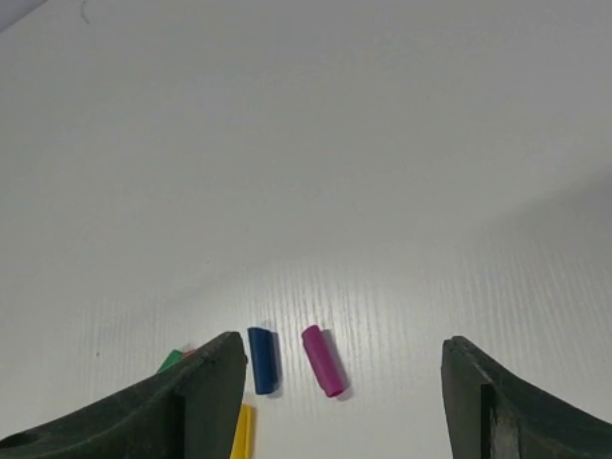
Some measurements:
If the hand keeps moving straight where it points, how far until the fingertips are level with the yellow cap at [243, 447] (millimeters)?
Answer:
About 41 millimeters
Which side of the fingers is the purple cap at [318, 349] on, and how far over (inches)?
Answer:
0.9 inches left
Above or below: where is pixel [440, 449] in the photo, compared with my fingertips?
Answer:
Below
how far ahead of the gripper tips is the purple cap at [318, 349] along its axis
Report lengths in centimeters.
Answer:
About 7.9 centimeters
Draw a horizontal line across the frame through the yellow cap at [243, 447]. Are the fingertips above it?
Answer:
Yes
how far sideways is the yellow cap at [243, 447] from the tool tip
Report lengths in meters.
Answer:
0.069 meters left
